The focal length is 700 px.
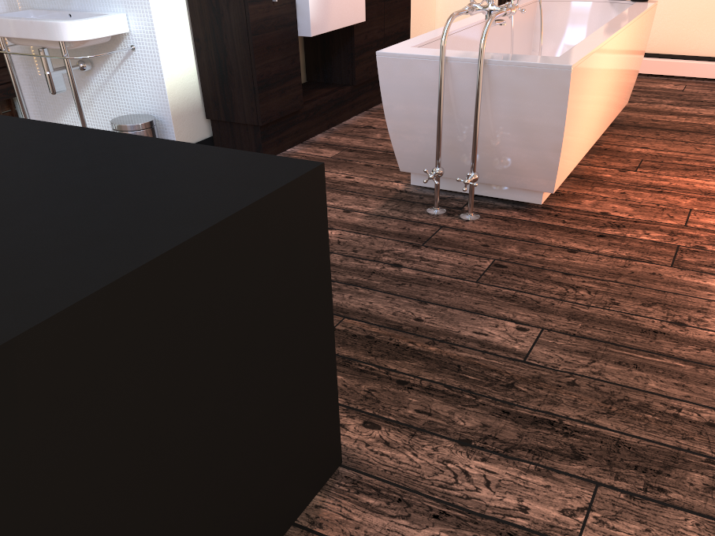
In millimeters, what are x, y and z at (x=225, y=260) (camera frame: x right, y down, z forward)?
(-202, -11, 1071)

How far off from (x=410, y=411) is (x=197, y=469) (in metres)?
0.83

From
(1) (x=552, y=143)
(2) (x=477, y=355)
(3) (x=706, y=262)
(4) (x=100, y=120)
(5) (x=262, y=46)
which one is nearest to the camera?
(2) (x=477, y=355)

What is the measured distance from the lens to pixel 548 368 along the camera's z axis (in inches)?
79.7

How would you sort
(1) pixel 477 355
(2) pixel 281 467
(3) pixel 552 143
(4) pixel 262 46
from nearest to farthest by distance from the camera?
(2) pixel 281 467 → (1) pixel 477 355 → (3) pixel 552 143 → (4) pixel 262 46

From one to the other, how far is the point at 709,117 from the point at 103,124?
3617 mm

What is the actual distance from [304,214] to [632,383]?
1191mm

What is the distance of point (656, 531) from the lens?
4.88 ft

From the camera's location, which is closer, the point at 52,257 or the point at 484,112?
the point at 52,257

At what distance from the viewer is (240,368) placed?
118cm

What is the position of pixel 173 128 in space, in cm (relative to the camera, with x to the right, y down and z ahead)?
(-95, -72, 365)

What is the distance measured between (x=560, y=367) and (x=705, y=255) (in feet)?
3.34

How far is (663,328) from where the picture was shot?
7.22ft

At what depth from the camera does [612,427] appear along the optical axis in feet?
5.86

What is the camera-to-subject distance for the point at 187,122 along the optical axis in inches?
147

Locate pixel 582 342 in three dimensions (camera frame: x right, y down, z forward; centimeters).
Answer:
(70, 23, 214)

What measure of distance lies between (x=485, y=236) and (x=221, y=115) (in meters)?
1.70

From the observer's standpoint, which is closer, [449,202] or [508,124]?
[508,124]

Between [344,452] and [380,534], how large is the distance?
27cm

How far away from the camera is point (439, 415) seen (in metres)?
1.85

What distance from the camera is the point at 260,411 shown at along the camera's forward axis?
1.28 meters

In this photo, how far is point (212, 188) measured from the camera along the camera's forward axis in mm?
1164

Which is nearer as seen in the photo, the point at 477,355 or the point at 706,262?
the point at 477,355
